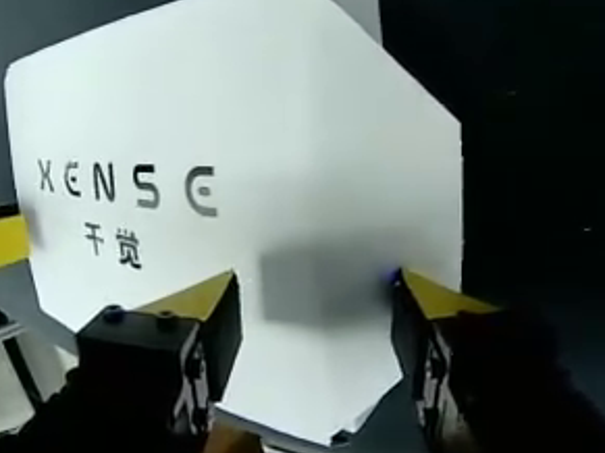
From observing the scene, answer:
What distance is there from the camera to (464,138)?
12.6 centimetres

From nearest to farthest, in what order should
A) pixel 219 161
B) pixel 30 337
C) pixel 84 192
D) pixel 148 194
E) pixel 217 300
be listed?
pixel 217 300, pixel 219 161, pixel 148 194, pixel 84 192, pixel 30 337

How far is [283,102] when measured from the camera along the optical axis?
0.11 meters

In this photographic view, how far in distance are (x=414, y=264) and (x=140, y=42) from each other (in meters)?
0.11

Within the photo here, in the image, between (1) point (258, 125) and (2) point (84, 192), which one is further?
(2) point (84, 192)

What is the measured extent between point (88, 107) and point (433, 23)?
0.431ft

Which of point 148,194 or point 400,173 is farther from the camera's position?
point 148,194

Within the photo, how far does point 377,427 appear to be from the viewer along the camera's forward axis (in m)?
0.18

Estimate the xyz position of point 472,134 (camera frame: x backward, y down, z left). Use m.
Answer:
(-0.124, -0.027, -0.052)

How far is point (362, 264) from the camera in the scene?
0.383 ft

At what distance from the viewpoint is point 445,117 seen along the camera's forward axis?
10.7cm

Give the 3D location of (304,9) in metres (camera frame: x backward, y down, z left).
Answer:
(-0.098, -0.053, 0.000)

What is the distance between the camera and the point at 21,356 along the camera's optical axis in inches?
111.59

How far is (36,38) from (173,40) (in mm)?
190

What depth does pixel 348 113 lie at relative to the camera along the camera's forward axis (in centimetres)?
10.6

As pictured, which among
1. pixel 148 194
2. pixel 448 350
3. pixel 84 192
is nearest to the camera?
pixel 448 350

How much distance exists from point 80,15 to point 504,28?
217 mm

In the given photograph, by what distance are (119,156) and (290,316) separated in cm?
8.3

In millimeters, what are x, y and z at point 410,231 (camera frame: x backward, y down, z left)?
(-115, 2, -29)

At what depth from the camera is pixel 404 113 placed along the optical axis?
10.6cm

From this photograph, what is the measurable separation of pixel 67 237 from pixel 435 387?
173mm

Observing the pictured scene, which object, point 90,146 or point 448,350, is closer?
point 448,350

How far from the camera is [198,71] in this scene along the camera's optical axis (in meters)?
0.12
